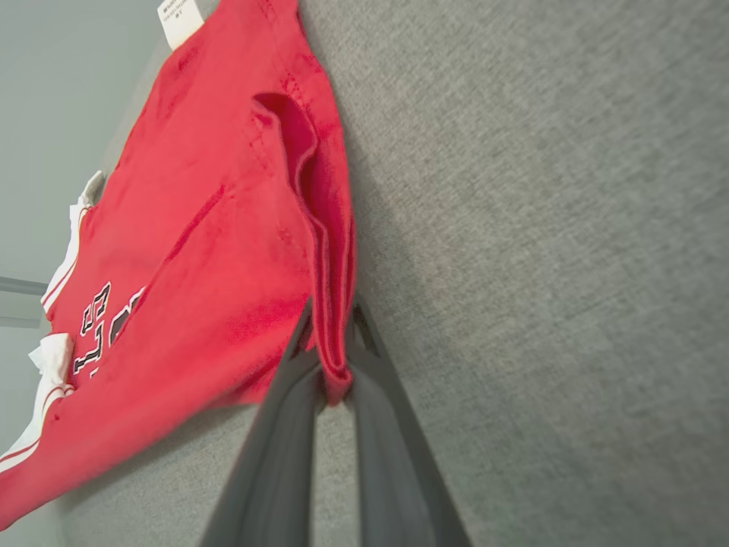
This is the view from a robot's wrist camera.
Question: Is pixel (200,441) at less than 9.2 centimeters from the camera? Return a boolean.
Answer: False

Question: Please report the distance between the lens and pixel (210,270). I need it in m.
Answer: ~0.144 meters

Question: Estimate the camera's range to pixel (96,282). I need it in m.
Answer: ~0.249 meters

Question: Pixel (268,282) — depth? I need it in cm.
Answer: ~12.2 centimeters

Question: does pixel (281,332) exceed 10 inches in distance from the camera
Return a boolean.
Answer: False

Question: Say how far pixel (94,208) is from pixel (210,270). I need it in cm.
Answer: ~22.6 centimeters

